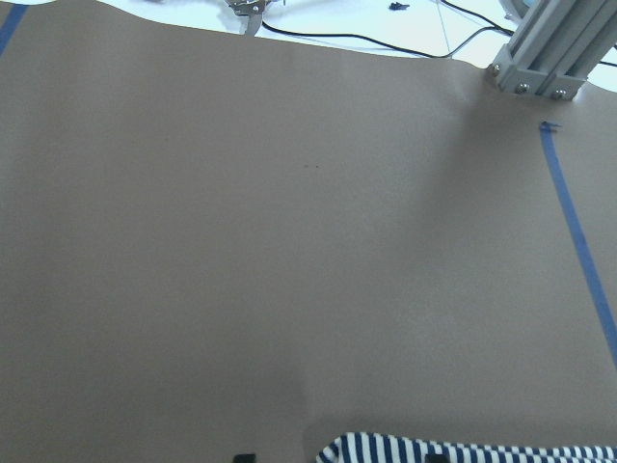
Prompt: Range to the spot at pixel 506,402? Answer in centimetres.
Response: approximately 23 cm

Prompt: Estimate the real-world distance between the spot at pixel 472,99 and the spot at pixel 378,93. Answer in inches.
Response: approximately 3 in

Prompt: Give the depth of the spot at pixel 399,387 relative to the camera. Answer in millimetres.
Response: approximately 228 mm

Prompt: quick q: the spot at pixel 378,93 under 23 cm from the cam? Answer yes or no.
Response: no

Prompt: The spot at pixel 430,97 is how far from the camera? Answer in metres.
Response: approximately 0.35 m

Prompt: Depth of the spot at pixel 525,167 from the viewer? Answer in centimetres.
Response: approximately 33 cm

